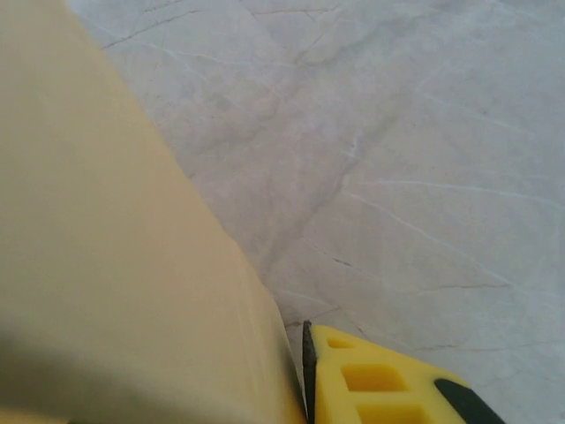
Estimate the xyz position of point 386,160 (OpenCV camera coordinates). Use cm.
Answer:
(3.3, -1.6, 10.6)

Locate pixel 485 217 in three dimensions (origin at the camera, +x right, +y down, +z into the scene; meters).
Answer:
(0.060, 0.001, 0.101)

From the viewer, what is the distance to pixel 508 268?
99 mm

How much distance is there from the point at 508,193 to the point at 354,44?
0.07 metres

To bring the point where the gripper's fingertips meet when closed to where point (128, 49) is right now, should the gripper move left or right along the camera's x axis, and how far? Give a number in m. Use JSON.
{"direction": "left", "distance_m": 0.055}

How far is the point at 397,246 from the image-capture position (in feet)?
0.34

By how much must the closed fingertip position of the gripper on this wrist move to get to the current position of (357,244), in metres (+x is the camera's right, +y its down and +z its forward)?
(0.023, -0.026, 0.013)

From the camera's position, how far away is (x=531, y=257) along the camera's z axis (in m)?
0.10

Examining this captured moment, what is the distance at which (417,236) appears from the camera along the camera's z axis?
0.10 metres

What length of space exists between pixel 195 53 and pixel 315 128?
0.05 meters

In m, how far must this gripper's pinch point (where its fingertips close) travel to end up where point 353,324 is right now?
0.02

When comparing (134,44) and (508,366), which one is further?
(134,44)

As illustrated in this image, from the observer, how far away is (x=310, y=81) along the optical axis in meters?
0.11

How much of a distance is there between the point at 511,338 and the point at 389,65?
0.289 feet

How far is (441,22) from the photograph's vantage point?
0.349 ft

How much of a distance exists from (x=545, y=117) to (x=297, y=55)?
0.251ft

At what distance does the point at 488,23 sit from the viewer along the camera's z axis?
0.10 m

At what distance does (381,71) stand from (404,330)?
79 millimetres

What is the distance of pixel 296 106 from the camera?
11.1cm

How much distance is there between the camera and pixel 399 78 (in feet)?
0.35

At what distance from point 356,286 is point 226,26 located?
9.6cm

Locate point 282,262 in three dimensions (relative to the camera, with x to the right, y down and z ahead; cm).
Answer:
(0.1, 1.5, 10.8)

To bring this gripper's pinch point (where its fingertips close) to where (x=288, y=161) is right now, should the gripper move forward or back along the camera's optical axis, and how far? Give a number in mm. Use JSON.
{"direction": "forward", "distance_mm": 18}

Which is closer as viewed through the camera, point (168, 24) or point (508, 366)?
point (508, 366)
